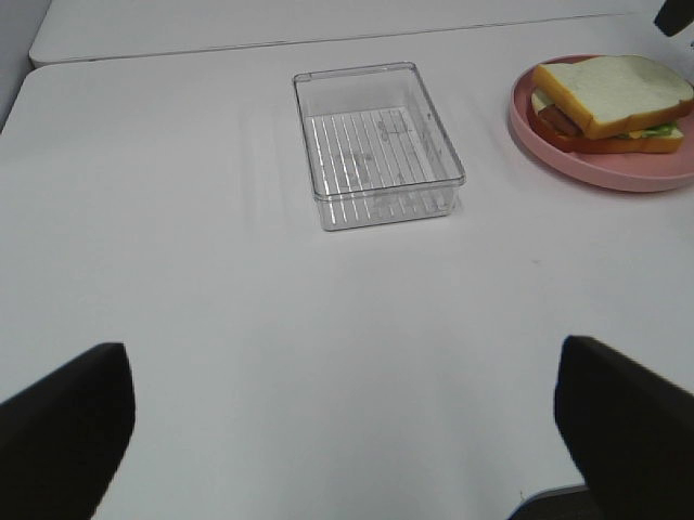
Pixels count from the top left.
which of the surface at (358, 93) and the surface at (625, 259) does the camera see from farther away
surface at (358, 93)

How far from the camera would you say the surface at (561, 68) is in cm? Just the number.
56

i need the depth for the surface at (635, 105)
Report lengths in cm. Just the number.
52

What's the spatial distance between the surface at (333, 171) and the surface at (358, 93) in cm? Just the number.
11

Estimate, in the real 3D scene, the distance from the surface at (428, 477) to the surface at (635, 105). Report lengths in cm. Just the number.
40

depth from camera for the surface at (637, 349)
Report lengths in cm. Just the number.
40

